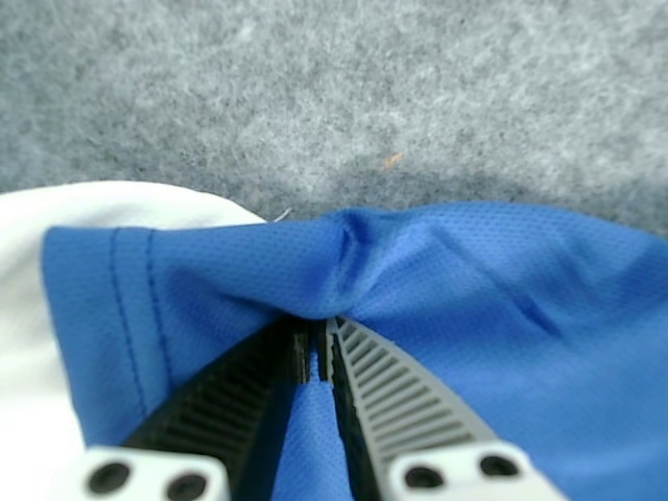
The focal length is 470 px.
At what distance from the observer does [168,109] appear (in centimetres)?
9.6

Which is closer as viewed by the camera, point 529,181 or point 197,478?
point 197,478

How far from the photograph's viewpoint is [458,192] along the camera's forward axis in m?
0.101

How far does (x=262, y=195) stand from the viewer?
0.332 feet

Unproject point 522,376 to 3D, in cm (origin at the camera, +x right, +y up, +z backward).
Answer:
(4.7, -3.1, -11.7)

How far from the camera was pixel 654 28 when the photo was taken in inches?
3.58

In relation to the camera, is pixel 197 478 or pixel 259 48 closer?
pixel 197 478

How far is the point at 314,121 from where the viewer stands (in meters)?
0.097

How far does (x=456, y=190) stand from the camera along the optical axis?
101 millimetres

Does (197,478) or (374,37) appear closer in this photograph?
(197,478)

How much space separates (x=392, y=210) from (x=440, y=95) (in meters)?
0.025

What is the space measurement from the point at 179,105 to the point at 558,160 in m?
0.079

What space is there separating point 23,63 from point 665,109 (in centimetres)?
12.9

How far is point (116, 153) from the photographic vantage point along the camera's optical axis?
99 millimetres

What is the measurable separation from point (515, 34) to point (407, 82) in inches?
0.87

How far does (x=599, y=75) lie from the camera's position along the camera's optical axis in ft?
0.306

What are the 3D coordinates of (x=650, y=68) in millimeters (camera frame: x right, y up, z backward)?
(63, 36, -93)

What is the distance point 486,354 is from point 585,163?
0.162 ft

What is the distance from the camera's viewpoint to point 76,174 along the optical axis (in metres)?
0.101

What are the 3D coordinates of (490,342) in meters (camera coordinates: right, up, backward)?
(0.038, -0.023, -0.116)

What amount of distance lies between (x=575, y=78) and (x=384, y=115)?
38mm
